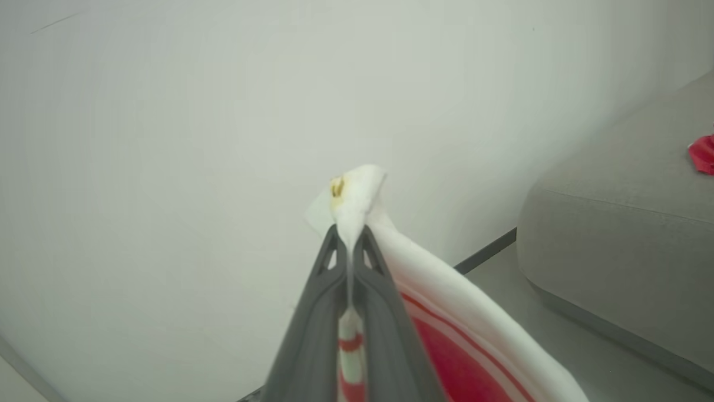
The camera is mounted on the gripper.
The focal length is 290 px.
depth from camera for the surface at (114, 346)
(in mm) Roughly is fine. 518 mm or so.
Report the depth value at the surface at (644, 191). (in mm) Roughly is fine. 410 mm or so.
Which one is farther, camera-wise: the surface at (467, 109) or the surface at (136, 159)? the surface at (467, 109)
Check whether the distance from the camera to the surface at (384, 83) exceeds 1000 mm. No
